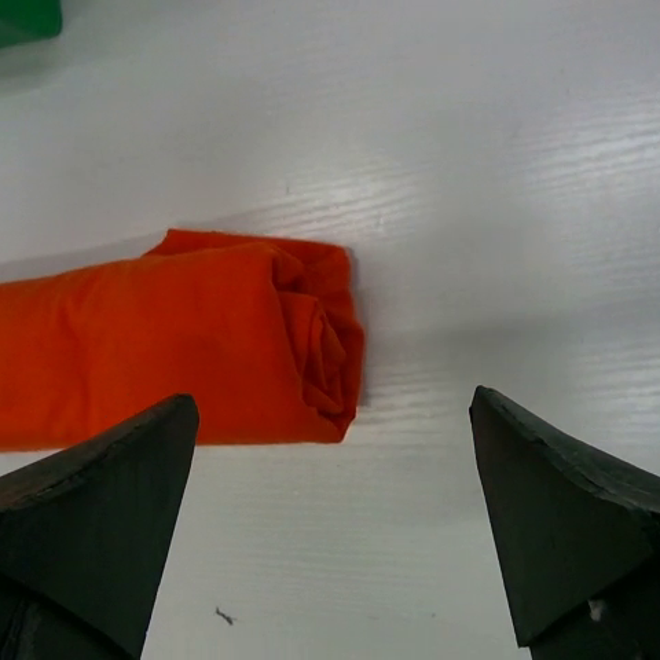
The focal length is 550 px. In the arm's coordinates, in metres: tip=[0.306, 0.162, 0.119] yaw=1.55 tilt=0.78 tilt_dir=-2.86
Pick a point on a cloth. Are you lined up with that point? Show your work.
Cloth: pixel (234, 322)
Going straight down, the gripper lands at: (399, 351)
Error right in the image ≈ -0.053 m
Error up in the image ≈ 0.017 m
Image right, in the arm's axes = (cos(yaw), sin(yaw)) = (cos(1.55), sin(1.55)) = (0.021, 1.000)
Image up, in the arm's axes = (-sin(yaw), cos(yaw)) = (-1.000, 0.021)
Move = error right × image right + error up × image up = -0.053 × (0.021, 1.000) + 0.017 × (-1.000, 0.021) = (-0.018, -0.053) m
New position = tip + move = (0.306, 0.162) + (-0.018, -0.053) = (0.288, 0.109) m
Distance to move = √((-0.018)² + (-0.053)²) = 0.056 m
Lined up (within 0.02 m)? 0.056 ≥ 0.02, so no
